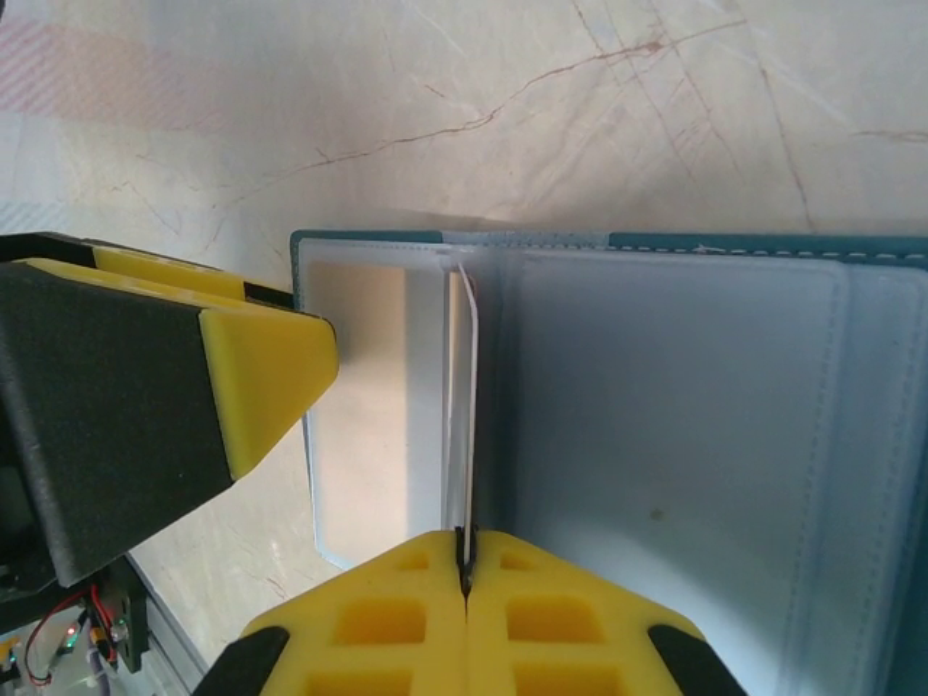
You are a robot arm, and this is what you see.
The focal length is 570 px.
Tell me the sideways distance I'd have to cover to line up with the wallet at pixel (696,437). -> Looks like 3.8 centimetres to the right.
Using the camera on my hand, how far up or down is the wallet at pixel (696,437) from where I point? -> That's 1.9 centimetres up, gripper frame.
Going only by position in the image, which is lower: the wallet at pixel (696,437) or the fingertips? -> The fingertips are lower in the image.
